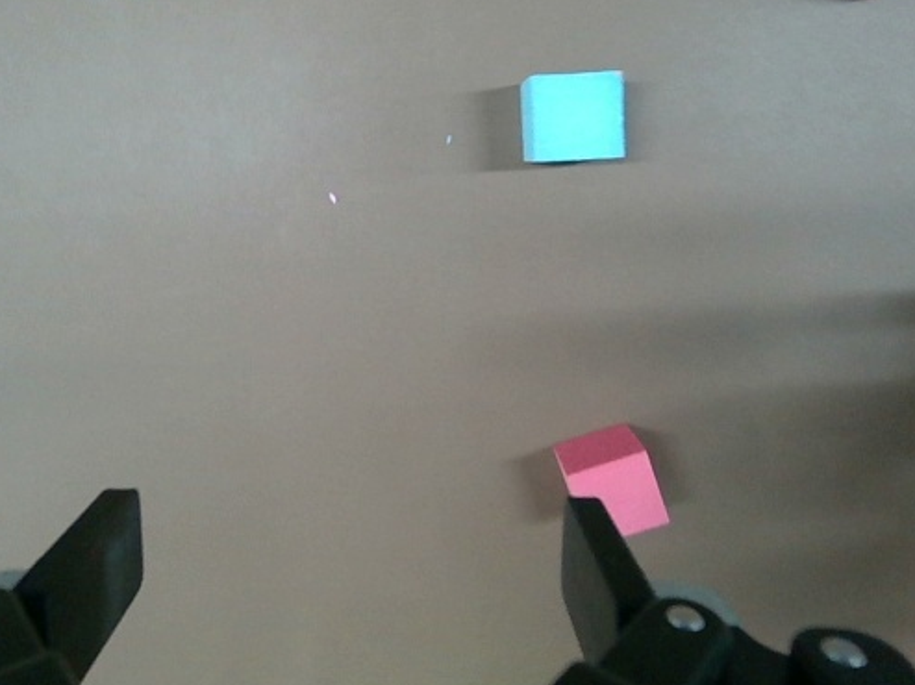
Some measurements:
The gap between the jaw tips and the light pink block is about 403 mm.
